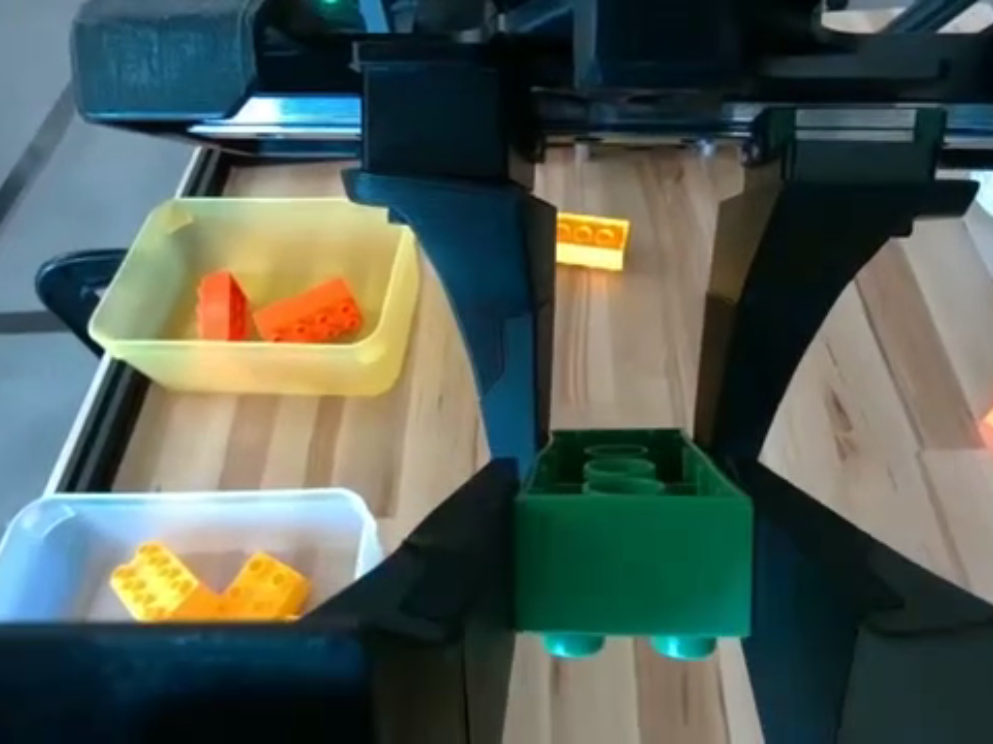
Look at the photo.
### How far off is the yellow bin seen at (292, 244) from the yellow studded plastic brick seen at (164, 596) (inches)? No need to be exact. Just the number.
11

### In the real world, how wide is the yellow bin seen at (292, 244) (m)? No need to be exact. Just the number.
0.20

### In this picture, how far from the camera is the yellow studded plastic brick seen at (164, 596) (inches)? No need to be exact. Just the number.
14

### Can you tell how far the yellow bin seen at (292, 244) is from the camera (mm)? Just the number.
506

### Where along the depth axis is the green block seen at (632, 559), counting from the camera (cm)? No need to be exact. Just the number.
9

